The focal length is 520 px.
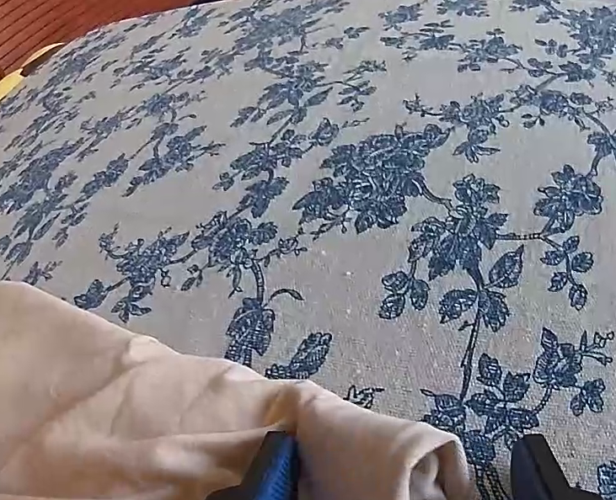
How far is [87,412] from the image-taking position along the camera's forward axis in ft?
0.47

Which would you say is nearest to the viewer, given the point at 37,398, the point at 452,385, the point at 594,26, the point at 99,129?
the point at 452,385

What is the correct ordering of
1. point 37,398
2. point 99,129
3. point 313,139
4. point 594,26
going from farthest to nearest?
point 99,129
point 594,26
point 313,139
point 37,398

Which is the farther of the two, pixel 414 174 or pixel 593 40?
pixel 593 40

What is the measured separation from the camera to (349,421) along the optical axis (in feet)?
0.36

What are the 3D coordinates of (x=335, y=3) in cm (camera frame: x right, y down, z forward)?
(1.3, -18.0, 35.2)

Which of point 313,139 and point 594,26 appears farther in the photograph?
point 594,26

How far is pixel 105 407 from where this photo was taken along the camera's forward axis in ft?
0.47

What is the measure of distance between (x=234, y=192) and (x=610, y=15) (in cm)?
25.5

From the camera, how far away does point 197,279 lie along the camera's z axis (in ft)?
0.61

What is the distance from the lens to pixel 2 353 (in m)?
0.18

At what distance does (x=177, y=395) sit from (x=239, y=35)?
28.5cm

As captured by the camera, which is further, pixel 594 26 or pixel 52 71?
pixel 52 71

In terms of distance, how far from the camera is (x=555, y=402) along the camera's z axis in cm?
11.9

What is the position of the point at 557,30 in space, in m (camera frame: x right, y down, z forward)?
(0.137, -0.133, 0.261)

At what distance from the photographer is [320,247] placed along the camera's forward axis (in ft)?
0.59

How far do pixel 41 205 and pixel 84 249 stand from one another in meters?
0.07

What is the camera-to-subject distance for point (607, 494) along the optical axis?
0.10 metres

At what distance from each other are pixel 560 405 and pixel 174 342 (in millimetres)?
120

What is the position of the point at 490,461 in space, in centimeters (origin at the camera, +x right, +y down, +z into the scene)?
(4.4, 5.1, 11.4)

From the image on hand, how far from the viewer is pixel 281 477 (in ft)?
0.33

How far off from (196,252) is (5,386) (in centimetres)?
9.1

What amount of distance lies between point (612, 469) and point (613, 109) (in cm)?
16.3
